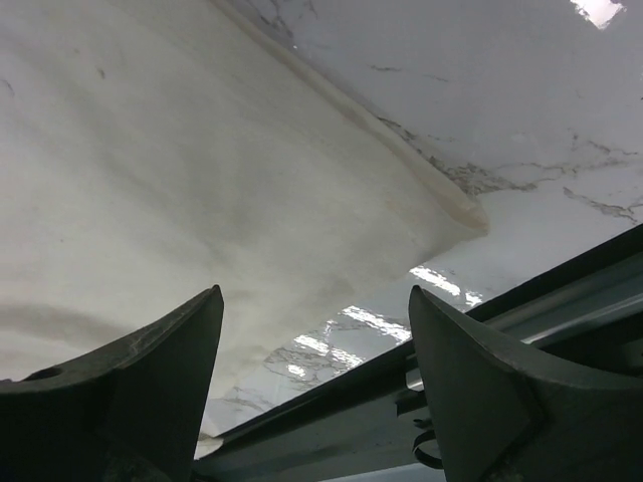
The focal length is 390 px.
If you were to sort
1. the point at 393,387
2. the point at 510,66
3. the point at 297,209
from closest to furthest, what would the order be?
the point at 510,66, the point at 297,209, the point at 393,387

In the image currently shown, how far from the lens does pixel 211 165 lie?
5.37 inches

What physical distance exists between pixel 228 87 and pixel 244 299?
4.44 inches

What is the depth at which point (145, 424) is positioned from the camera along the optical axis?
83 millimetres

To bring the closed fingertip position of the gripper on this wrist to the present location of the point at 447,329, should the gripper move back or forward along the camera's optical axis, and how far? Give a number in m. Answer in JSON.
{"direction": "back", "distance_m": 0.045}

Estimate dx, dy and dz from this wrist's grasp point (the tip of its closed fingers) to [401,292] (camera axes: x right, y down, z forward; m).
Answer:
(0.039, 0.002, 0.027)

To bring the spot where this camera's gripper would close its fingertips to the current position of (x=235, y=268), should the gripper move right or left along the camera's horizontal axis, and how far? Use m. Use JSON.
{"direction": "left", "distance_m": 0.036}

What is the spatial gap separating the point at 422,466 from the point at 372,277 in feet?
0.934

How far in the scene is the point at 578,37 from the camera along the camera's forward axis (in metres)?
0.092

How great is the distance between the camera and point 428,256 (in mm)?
156

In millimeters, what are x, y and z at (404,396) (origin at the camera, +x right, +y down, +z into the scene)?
(55, 101, 256)

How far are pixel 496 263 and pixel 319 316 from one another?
0.089 meters

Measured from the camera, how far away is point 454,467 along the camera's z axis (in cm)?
10.1

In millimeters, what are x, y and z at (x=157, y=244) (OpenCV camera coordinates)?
(-72, 1, 174)

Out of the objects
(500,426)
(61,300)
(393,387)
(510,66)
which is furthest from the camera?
(393,387)

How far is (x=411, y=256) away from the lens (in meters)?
0.158

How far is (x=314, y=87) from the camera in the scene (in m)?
0.110

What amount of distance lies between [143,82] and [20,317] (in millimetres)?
217

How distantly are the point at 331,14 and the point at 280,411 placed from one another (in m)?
0.305

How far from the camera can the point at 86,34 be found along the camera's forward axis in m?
0.108

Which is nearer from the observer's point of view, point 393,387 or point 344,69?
point 344,69

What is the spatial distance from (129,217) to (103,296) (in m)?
0.078

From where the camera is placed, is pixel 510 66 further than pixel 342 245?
No

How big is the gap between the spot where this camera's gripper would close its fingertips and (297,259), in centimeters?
2.5

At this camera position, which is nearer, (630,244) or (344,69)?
(344,69)

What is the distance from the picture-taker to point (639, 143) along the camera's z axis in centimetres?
11.0

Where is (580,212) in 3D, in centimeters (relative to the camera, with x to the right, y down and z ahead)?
(8.7, -1.0, 13.1)
